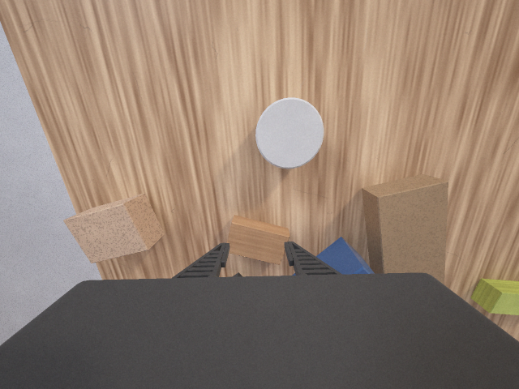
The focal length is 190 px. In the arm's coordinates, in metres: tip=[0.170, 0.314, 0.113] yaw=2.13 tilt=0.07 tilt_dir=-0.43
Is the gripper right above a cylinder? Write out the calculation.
Cylinder: pixel (290, 133)
Going straight down, the gripper lands at: (260, 208)
Error right in the image: about 0.023 m
Error up in the image: about 0.073 m
Image right, in the arm's axes = (cos(yaw), sin(yaw)) = (cos(2.13), sin(2.13)) = (-0.531, 0.848)
Image up, in the arm's axes = (-sin(yaw), cos(yaw)) = (-0.848, -0.531)
Move = error right * image right + error up * image up = 0.023 * (-0.531, 0.848) + 0.073 * (-0.848, -0.531) = (-0.074, -0.019) m
Goal = tip + move = (0.170, 0.314) + (-0.074, -0.019) = (0.096, 0.295) m
Length of the move = sqrt((-0.074)^2 + (-0.019)^2) = 0.076 m
Lined up (within 0.02 m)? 0.076 >= 0.02, so no
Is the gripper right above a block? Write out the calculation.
Block: pixel (257, 240)
Going straight down, the gripper lands at: (260, 208)
Error right in the image: about -0.002 m
Error up in the image: about -0.027 m
Image right, in the arm's axes = (cos(yaw), sin(yaw)) = (cos(2.13), sin(2.13)) = (-0.531, 0.848)
Image up, in the arm's axes = (-sin(yaw), cos(yaw)) = (-0.848, -0.531)
Move = error right * image right + error up * image up = -0.002 * (-0.531, 0.848) + (-0.027) * (-0.848, -0.531) = (0.024, 0.013) m
Goal = tip + move = (0.170, 0.314) + (0.024, 0.013) = (0.194, 0.327) m
Length of the move = sqrt(0.024^2 + 0.013^2) = 0.027 m
Lined up (within 0.02 m)? 0.027 >= 0.02, so no
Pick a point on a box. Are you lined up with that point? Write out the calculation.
Box: pixel (407, 225)
Going straight down, the gripper lands at: (260, 208)
Error right in the image: about 0.129 m
Error up in the image: about -0.004 m
Image right, in the arm's axes = (cos(yaw), sin(yaw)) = (cos(2.13), sin(2.13)) = (-0.531, 0.848)
Image up, in the arm's axes = (-sin(yaw), cos(yaw)) = (-0.848, -0.531)
Move = error right * image right + error up * image up = 0.129 * (-0.531, 0.848) + (-0.004) * (-0.848, -0.531) = (-0.065, 0.112) m
Goal = tip + move = (0.170, 0.314) + (-0.065, 0.112) = (0.105, 0.426) m
Length of the move = sqrt((-0.065)^2 + 0.112^2) = 0.129 m
Lined up (within 0.02 m)? 0.129 >= 0.02, so no
